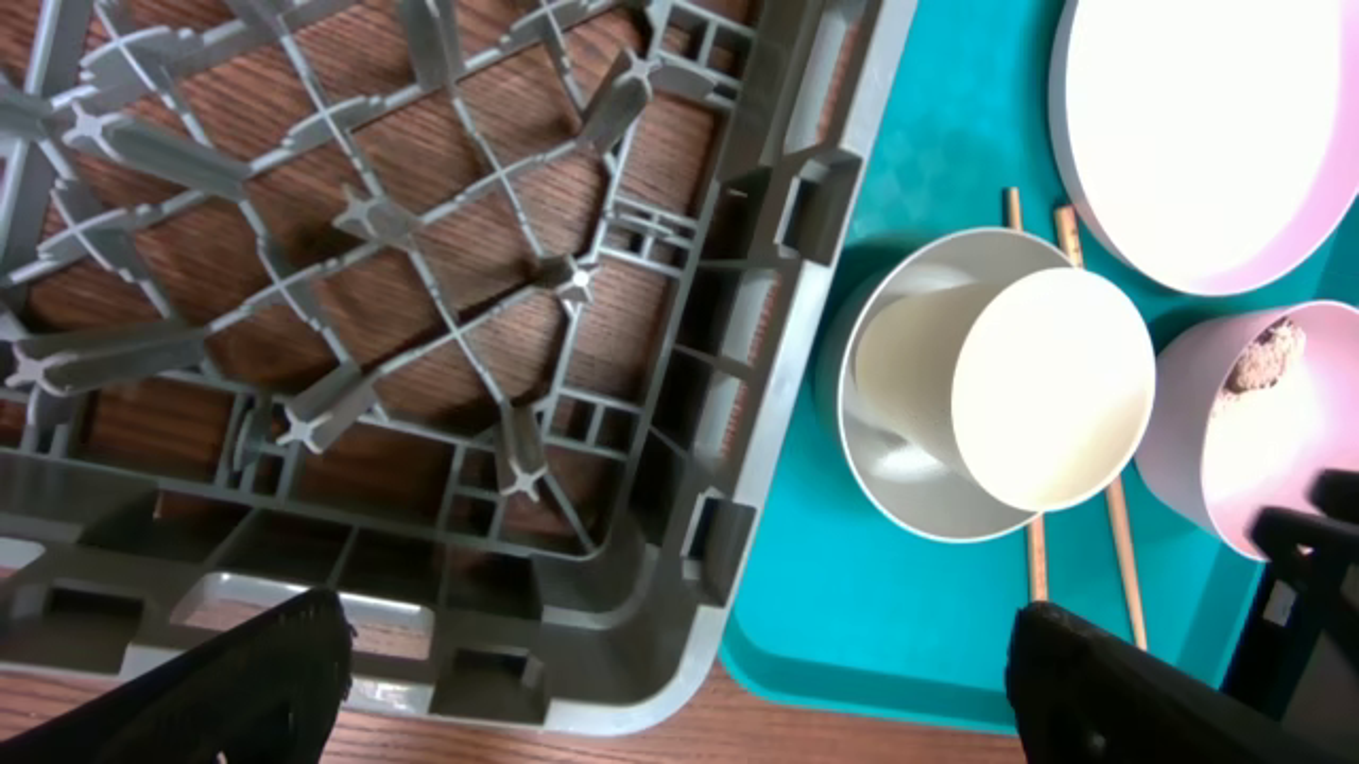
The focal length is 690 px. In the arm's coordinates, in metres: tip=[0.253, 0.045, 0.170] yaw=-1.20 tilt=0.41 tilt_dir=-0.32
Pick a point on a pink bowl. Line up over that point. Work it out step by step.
Pink bowl: pixel (1309, 438)
Spot straight below the gripper: (558, 413)
Error right in the image ≈ 0.364 m
Error up in the image ≈ -0.026 m
Image right, in the arm's axes = (cos(yaw), sin(yaw)) = (cos(-1.20), sin(-1.20)) = (0.362, -0.932)
Image up, in the arm's axes = (-sin(yaw), cos(yaw)) = (0.932, 0.362)
Move = error right × image right + error up × image up = 0.364 × (0.362, -0.932) + (-0.026) × (0.932, 0.362) = (0.108, -0.349) m
Target = tip + move = (0.253, 0.045) + (0.108, -0.349) = (0.361, -0.304) m
Distance to move = √(0.108² + (-0.349)²) = 0.365 m
Lined up to begin with (within 0.02 m)? 0.365 ≥ 0.02, so no
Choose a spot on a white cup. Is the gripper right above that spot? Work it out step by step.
White cup: pixel (1003, 368)
Spot straight below the gripper: (558, 413)
Error right in the image ≈ 0.127 m
Error up in the image ≈ 0.023 m
Image right, in the arm's axes = (cos(yaw), sin(yaw)) = (cos(-1.20), sin(-1.20)) = (0.362, -0.932)
Image up, in the arm's axes = (-sin(yaw), cos(yaw)) = (0.932, 0.362)
Move = error right × image right + error up × image up = 0.127 × (0.362, -0.932) + 0.023 × (0.932, 0.362) = (0.067, -0.110) m
Target = tip + move = (0.253, 0.045) + (0.067, -0.110) = (0.320, -0.065) m
Distance to move = √(0.067² + (-0.110)²) = 0.129 m
Lined up (within 0.02 m)? 0.129 ≥ 0.02, so no
